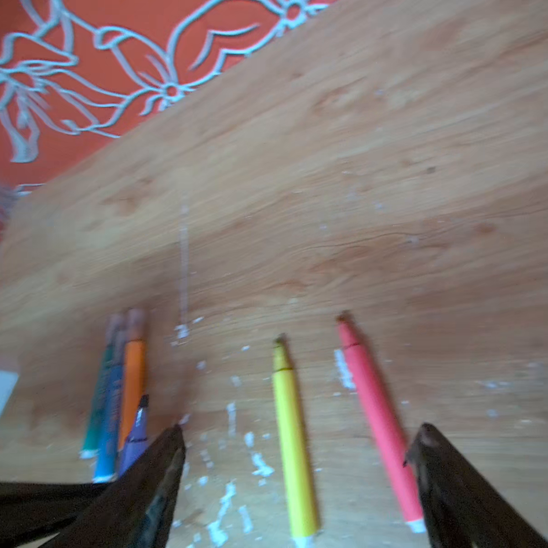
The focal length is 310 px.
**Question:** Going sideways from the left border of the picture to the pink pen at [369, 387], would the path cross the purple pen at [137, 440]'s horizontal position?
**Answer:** Yes.

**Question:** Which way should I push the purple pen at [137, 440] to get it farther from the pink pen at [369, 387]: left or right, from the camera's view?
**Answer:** Left.

